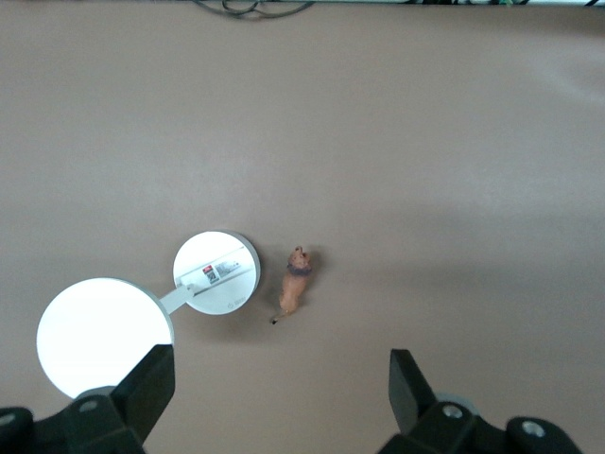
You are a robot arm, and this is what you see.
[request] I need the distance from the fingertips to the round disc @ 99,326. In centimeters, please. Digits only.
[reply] 24.0
